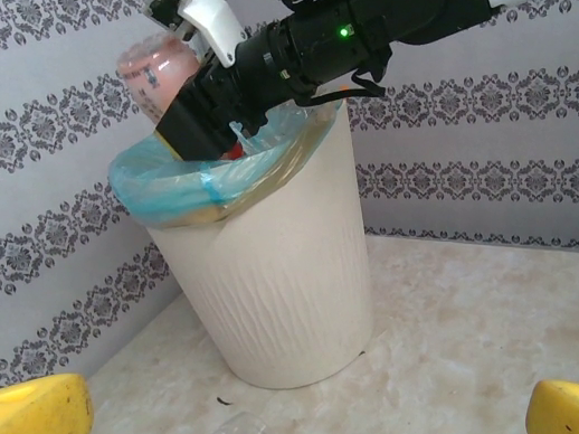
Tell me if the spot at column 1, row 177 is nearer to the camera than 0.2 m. no
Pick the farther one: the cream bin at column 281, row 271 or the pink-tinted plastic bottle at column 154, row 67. the cream bin
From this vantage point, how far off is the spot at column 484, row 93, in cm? about 63.1 cm
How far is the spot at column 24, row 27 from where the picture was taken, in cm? about 58.7 cm
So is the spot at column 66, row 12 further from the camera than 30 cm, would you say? yes
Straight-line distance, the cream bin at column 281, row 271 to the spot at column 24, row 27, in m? about 0.474 m
